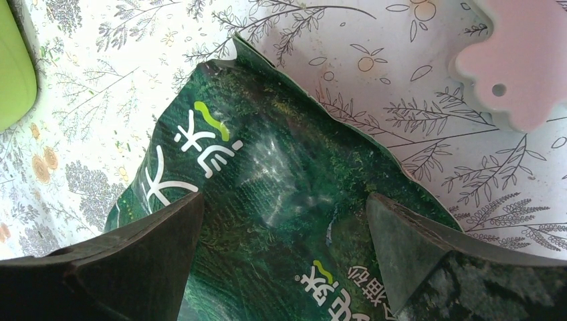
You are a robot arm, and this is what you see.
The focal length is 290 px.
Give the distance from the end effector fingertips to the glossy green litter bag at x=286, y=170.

18 millimeters

